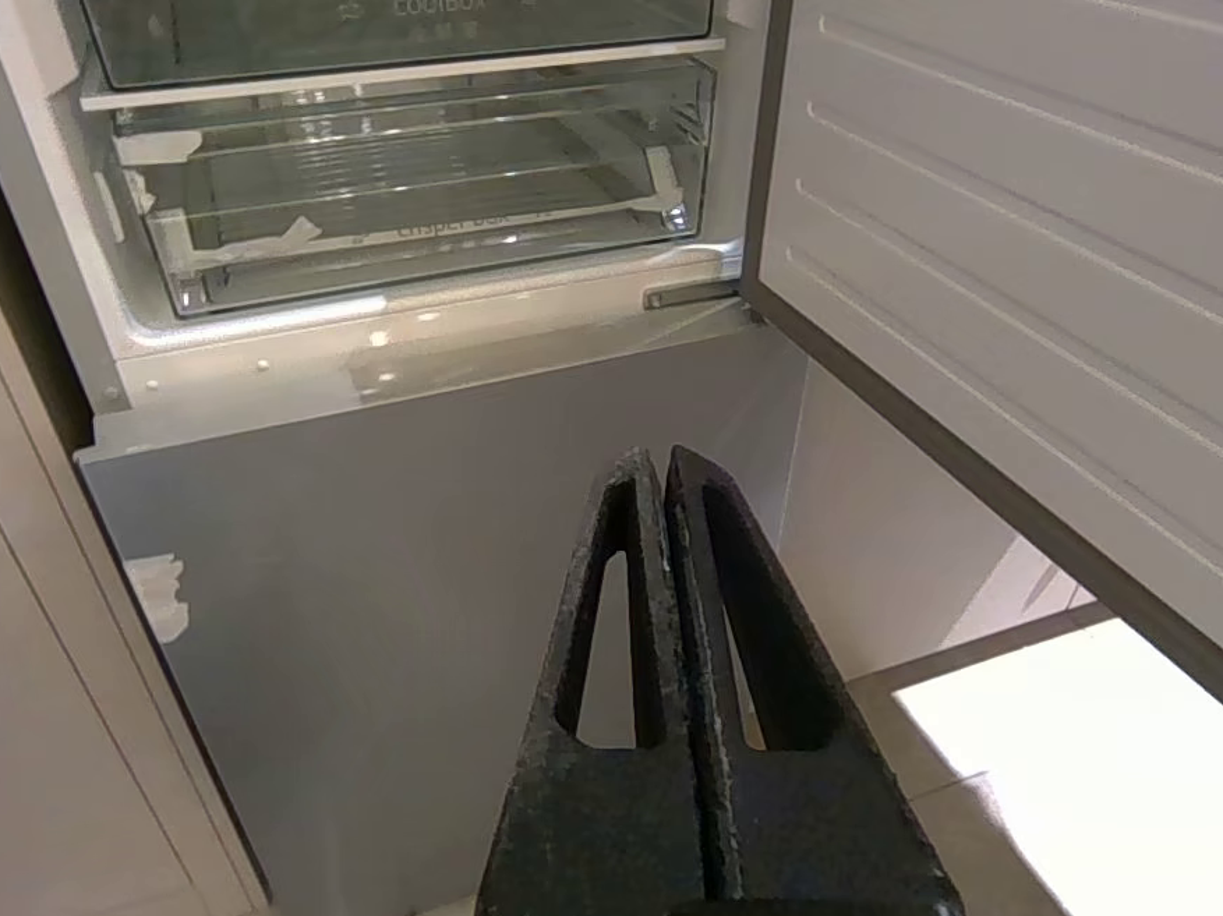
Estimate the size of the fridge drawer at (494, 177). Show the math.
Actual size: about 43.8 cm
Endpoints: (141, 213), (704, 156)
Size in pixels = sqrt((704 - 141)^2 + (213 - 156)^2) = 566 px
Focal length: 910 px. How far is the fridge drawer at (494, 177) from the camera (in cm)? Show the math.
Distance = focal length * actual size / size in pixels = 910 * 43.8 / 566 = 70.4 cm
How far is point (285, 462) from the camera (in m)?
0.683
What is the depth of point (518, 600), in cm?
86.1
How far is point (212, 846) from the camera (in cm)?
106.3
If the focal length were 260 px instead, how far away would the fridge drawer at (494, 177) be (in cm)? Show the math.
Distance = focal length * actual size / size in pixels = 260 * 43.8 / 566 = 20.1 cm
